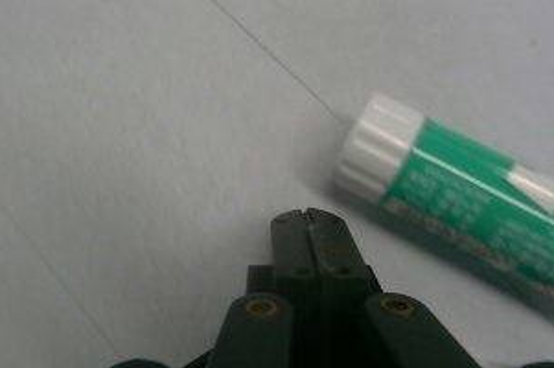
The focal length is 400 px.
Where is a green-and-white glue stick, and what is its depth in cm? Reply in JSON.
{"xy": [551, 236], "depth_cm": 8.8}
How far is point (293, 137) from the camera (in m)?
0.120
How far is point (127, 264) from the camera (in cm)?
11.5
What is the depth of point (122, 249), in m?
0.116
